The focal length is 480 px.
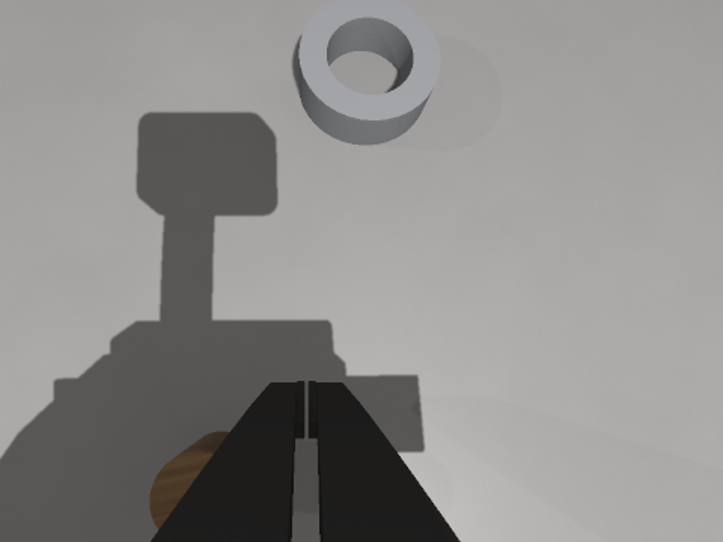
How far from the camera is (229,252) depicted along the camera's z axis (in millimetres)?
172

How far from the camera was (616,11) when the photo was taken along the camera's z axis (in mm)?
218

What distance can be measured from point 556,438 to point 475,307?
0.053 metres

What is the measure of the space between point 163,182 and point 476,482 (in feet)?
0.510

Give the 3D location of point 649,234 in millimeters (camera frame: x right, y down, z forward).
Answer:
(111, -14, 197)

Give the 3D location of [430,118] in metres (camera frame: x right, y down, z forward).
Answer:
(0.027, -0.061, 0.195)

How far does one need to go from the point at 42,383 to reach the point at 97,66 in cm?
12.2

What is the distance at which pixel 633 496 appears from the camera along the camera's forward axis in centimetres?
17.5

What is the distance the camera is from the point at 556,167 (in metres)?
0.198

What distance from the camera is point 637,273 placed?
7.61 inches

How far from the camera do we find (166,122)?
179 mm

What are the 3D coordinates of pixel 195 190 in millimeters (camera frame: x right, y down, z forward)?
(-63, -31, 175)

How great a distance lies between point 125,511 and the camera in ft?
0.491

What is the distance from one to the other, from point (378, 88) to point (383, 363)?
10.9cm

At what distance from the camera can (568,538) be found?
6.65 inches

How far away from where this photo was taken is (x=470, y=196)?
0.624 ft
